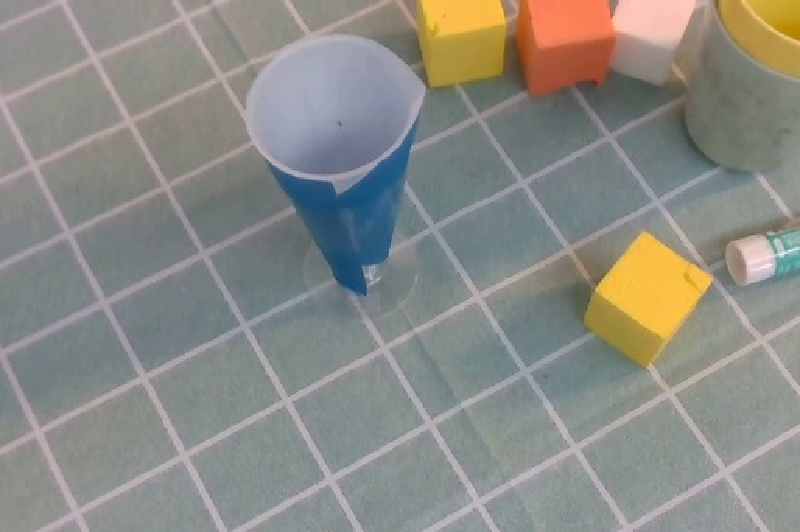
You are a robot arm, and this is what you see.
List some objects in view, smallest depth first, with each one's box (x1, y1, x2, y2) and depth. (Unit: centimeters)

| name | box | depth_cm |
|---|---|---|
| blue paper cone | [246, 34, 426, 296] | 34.2 |
| yellow cube | [584, 232, 713, 367] | 38.1 |
| orange cube | [517, 0, 616, 96] | 42.4 |
| yellow cube | [417, 0, 506, 87] | 42.4 |
| white cube | [610, 0, 696, 86] | 43.1 |

